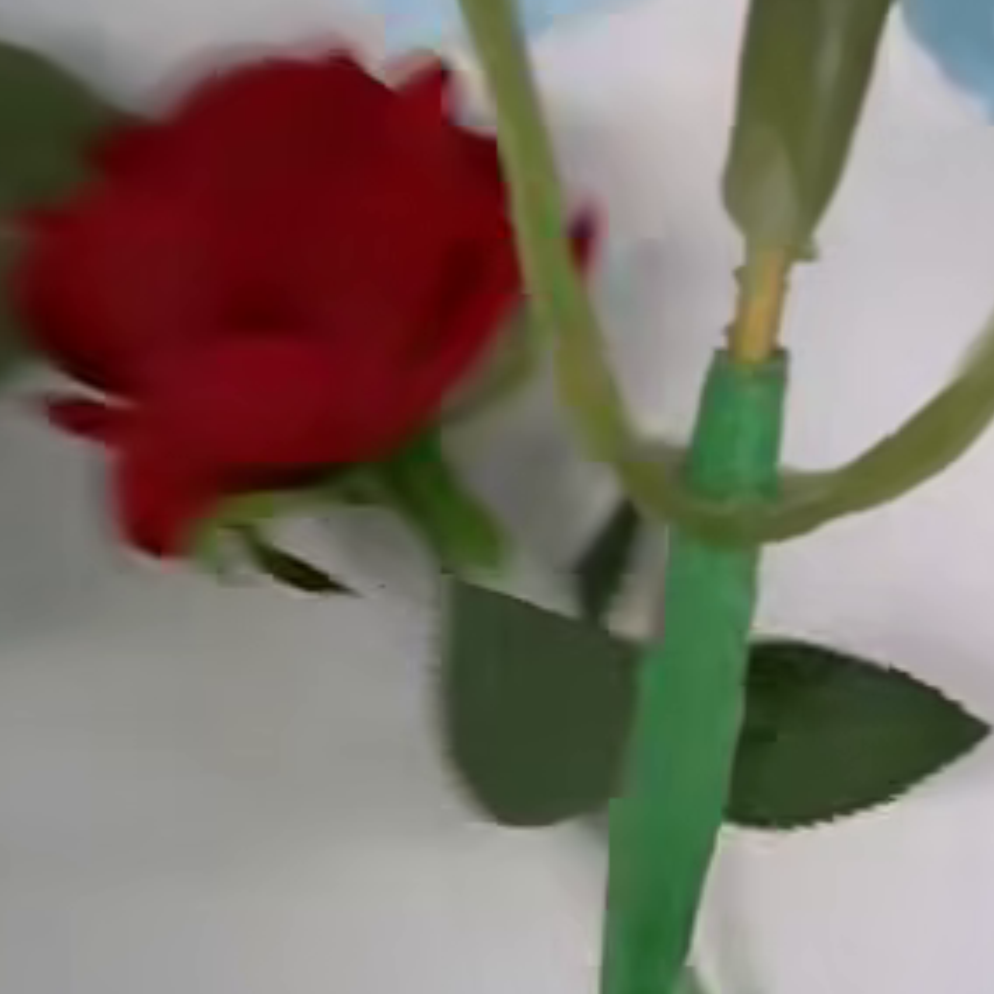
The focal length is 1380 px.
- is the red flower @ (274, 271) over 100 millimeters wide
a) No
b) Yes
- a)
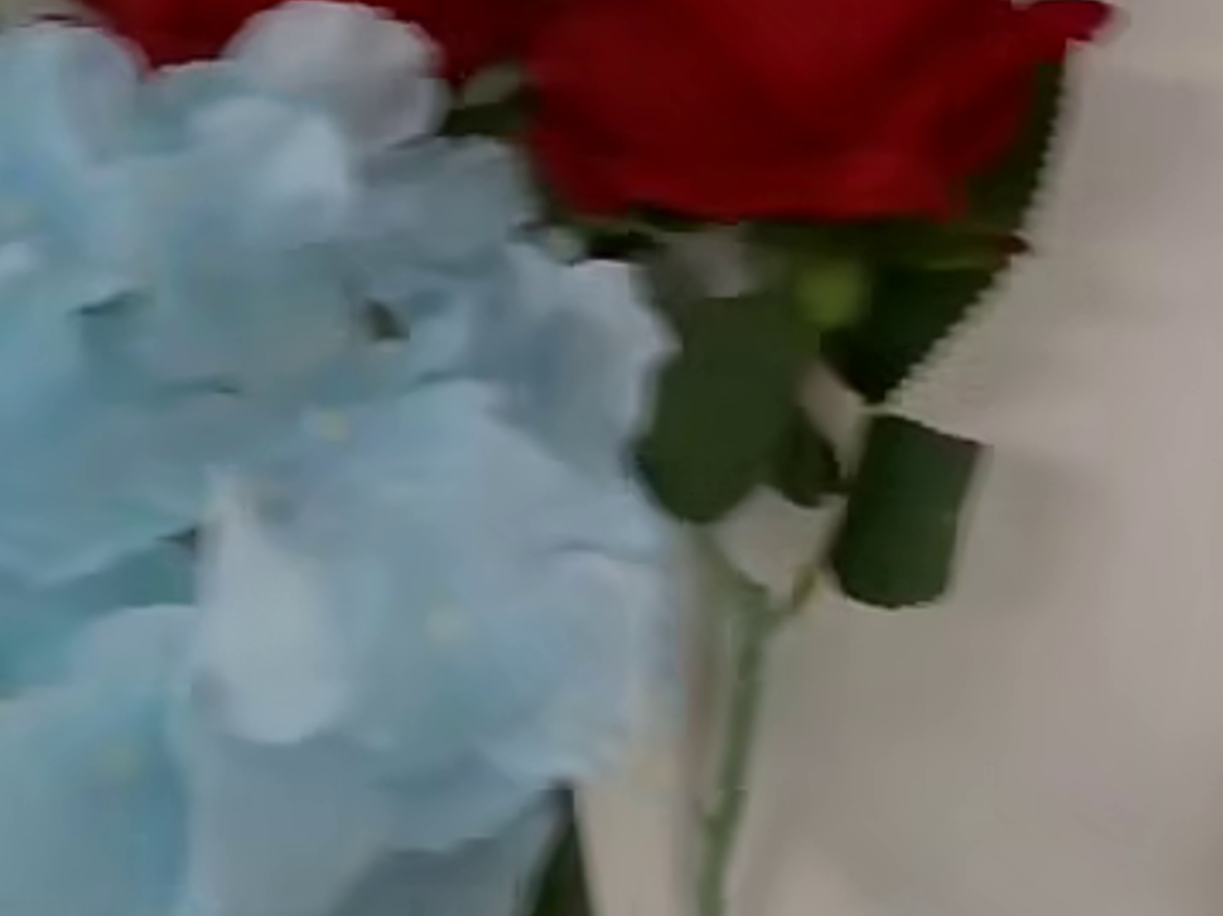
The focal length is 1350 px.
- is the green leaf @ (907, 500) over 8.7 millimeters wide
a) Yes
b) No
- a)
